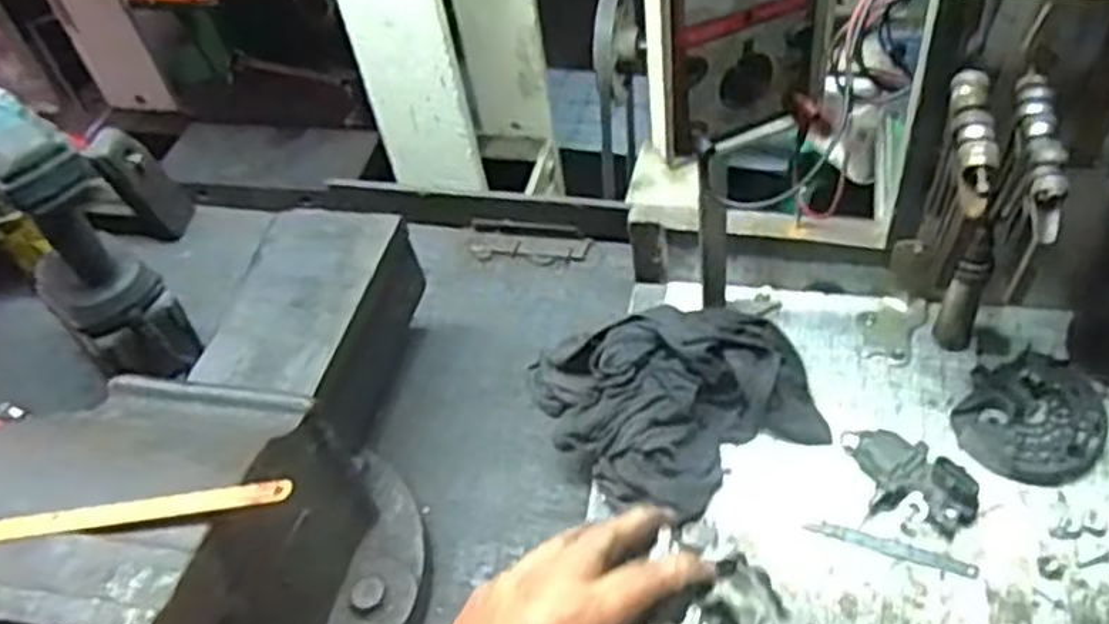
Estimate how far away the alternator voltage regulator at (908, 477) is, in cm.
68.0
